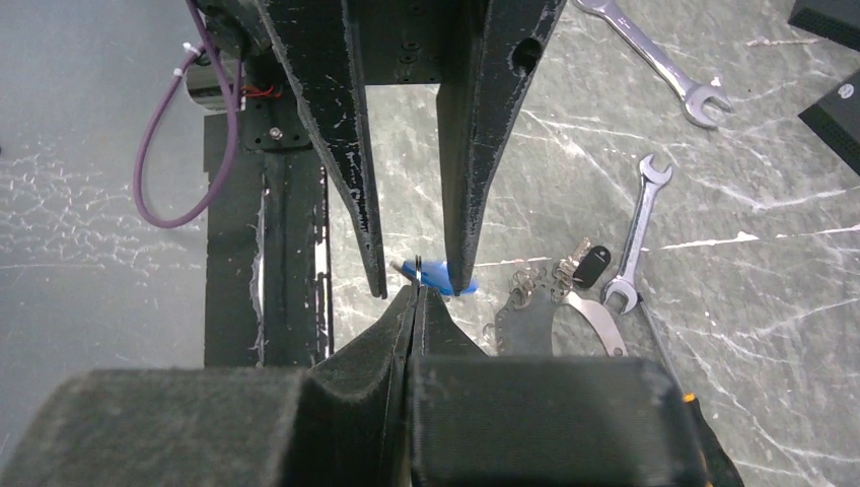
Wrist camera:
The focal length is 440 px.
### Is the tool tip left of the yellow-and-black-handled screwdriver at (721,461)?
yes

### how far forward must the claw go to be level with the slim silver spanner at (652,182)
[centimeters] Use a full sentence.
Along the gripper's pointing direction, the slim silver spanner at (652,182) lies ahead of the fingertips by 25.8 centimeters.

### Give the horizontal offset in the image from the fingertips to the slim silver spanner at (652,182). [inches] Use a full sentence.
The TCP must translate sideways to align with the slim silver spanner at (652,182), by 8.9 inches to the right.

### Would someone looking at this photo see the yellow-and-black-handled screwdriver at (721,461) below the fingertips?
Yes.

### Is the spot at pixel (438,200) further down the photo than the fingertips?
No.

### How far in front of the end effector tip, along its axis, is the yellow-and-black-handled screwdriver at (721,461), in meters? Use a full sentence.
The fingertips would draw level with the yellow-and-black-handled screwdriver at (721,461) after a forward move of 0.015 meters.

